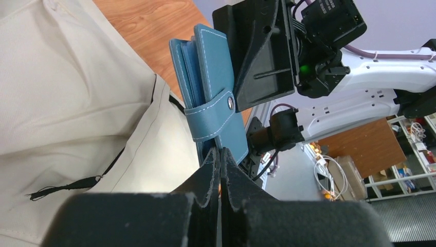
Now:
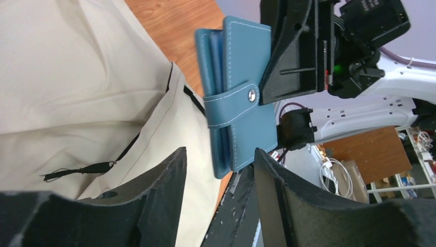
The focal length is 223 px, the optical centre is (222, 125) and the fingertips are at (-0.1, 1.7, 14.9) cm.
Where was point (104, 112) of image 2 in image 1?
[88, 129]
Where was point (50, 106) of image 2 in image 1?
[33, 127]
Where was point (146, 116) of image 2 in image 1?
[131, 128]
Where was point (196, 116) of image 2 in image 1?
[183, 124]
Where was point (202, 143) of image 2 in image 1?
[191, 150]
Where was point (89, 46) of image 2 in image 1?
[70, 66]
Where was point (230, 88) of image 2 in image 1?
[211, 98]
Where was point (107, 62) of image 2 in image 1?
[89, 79]
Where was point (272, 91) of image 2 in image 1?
[247, 97]
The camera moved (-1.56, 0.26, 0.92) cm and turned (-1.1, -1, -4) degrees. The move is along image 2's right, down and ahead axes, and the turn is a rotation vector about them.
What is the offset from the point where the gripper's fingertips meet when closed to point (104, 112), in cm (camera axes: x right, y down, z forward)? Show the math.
Same point in image 1: (88, 129)
Lens distortion: small
Without the rotation = (88, 129) rotated by (1.1, 1, 4) degrees = (93, 116)
Parallax in x = 93 − 104 = -11 px
Pixels from centre = 93 − 222 = -129 px
Depth = (focal length × move right − pixels from centre × move ahead) / parallax = (223 × (-1.56) − (-129) × 0.92) / (-11) = (-347.88 − (-118.68)) / (-11) = -229.2 / (-11) = 20.8 cm
Right of the camera = (x − centre x) × depth / focal length = (104 − 222) × 20.8 / 223 = -11.0 cm
Down from the camera = (y − centre y) × depth / focal length = (112 − 125) × 20.8 / 223 = -1.2 cm
Offset = (right, down, depth) − fingertips = (-11.0, -1.2, 20.8) − (-0.1, 1.7, 14.9) = (-10.9, -2.9, 5.9) cm
Would closing now pinch that exact spot? no
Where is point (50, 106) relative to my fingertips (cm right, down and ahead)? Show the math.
Same point in image 1: (33, 127)
Lens distortion: small
Without the rotation = (33, 127) rotated by (1.1, 1, 4) degrees = (40, 110)
Parallax in x = 40 − 50 = -10 px
Pixels from centre = 40 − 222 = -182 px
Depth = (focal length × move right − pixels from centre × move ahead) / parallax = (223 × (-1.56) − (-182) × 0.92) / (-10) = (-347.88 − (-167.44)) / (-10) = -180.44 / (-10) = 18.0 cm
Right of the camera ≈ -14.1 cm
Down from the camera ≈ -1.6 cm
Offset = (right, down, depth) − fingertips = (-14.1, -1.6, 18.0) − (-0.1, 1.7, 14.9) = (-14.0, -3.3, 3.1) cm
Would closing now pinch that exact spot? no
